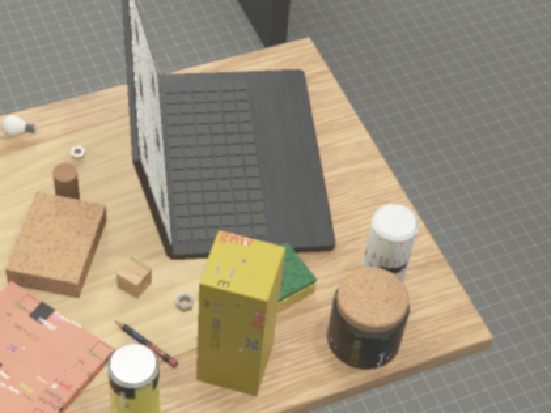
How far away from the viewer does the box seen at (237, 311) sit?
Around 1.2 m.
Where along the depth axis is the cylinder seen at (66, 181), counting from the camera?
The camera is 1.5 m from the cylinder seen at (66, 181).
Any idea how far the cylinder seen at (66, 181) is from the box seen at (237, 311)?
Best guess: 0.3 m.
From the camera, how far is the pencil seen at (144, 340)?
1.4 m or so.
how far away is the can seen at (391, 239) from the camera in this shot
It's roughly 1.4 m from the lens.
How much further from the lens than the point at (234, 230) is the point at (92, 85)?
The gap is 1.2 m.
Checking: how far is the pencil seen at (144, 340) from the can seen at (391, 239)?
Best guess: 0.3 m.
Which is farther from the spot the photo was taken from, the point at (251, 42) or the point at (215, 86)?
It would be the point at (251, 42).
